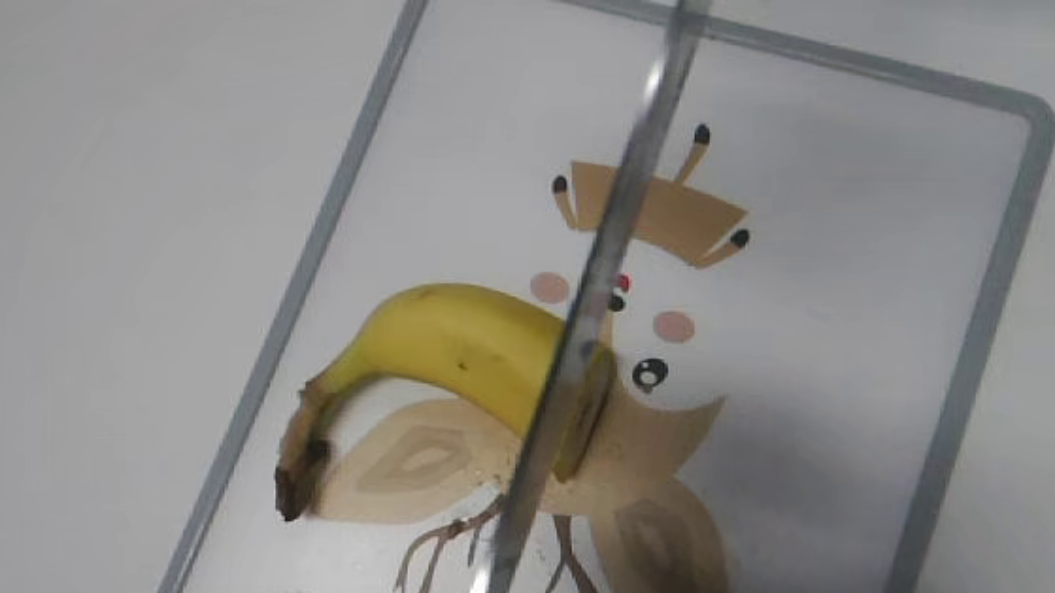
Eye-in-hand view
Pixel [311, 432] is 0.016 meters above the work surface.
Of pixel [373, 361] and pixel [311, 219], pixel [311, 219] is lower.
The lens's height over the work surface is 0.301 meters.
